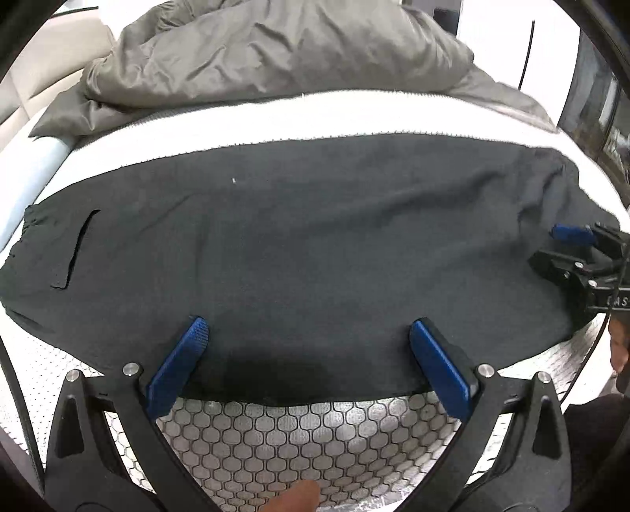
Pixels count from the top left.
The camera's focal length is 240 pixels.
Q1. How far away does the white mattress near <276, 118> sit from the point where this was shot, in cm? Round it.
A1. 36cm

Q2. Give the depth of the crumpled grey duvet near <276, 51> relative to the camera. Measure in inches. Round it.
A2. 14in

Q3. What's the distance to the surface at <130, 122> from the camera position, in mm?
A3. 404mm

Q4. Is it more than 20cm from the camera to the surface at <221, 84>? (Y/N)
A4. Y

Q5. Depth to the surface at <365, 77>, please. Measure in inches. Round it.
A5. 16in

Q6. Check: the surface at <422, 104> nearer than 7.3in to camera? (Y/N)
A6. N

